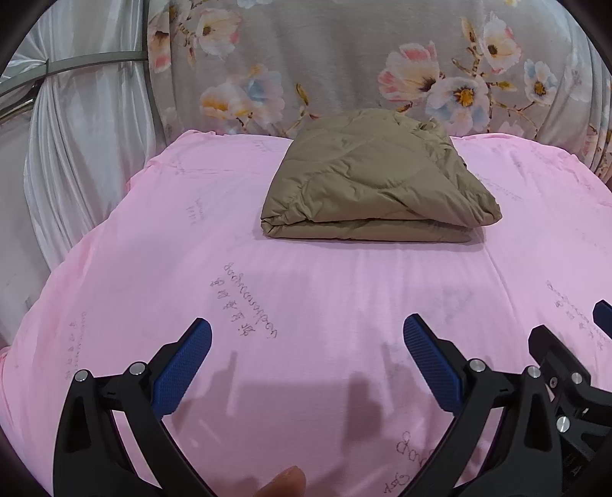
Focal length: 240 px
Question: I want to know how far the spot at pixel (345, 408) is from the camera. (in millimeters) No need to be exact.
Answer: About 116 mm.

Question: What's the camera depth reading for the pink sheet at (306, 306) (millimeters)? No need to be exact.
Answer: I'd estimate 184 mm.

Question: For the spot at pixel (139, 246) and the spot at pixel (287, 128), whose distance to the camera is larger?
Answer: The spot at pixel (287, 128).

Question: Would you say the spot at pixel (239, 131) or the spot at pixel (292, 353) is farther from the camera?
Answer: The spot at pixel (239, 131).

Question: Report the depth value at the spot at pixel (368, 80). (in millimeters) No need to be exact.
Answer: 483 mm or so.

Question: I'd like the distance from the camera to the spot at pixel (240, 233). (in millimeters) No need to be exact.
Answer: About 287 mm from the camera.

